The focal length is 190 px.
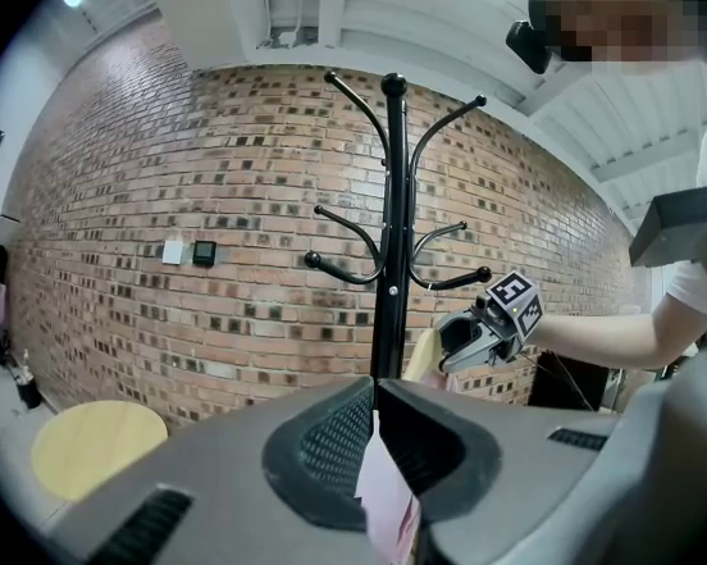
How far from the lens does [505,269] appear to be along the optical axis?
30.53 inches

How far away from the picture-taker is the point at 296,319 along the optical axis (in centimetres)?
68.2

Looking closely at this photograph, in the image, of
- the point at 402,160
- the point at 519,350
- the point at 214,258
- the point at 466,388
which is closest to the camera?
the point at 519,350

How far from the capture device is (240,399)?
65.4 centimetres

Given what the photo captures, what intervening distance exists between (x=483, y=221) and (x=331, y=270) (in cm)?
86.6

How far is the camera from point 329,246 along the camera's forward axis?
0.697 metres

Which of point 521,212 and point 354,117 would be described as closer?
point 354,117

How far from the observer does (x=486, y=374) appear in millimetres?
760

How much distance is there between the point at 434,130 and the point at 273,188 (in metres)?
0.610

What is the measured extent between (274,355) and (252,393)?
0.195 m

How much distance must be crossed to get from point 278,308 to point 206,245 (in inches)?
14.45

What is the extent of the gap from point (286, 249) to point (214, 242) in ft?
0.935

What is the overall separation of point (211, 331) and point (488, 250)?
1224 mm

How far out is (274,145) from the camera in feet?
2.225

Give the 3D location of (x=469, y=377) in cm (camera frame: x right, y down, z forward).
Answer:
(53.2, 45.0, 74.9)

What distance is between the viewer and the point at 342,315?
2.290 ft

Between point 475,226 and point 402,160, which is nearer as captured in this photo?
point 402,160

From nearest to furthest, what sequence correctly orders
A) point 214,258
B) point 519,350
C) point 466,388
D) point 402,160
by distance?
point 519,350
point 402,160
point 214,258
point 466,388

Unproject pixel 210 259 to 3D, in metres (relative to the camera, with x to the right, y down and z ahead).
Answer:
(-0.533, -0.084, 0.642)

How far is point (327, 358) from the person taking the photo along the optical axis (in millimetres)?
690

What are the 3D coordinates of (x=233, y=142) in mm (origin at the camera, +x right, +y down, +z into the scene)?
(-527, -590, 660)

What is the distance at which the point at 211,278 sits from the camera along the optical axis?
0.652m
